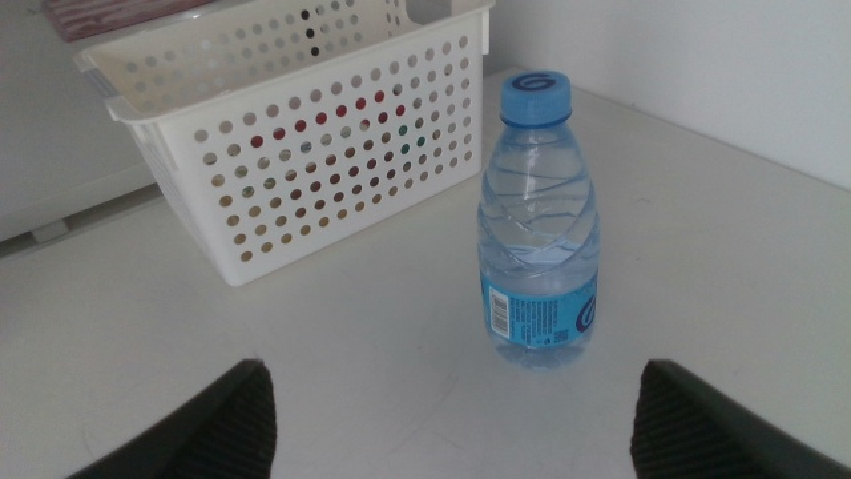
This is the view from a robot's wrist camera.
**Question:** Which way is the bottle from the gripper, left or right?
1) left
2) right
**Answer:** 2

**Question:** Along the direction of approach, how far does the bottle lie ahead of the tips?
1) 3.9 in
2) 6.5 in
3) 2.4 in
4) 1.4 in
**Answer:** 2

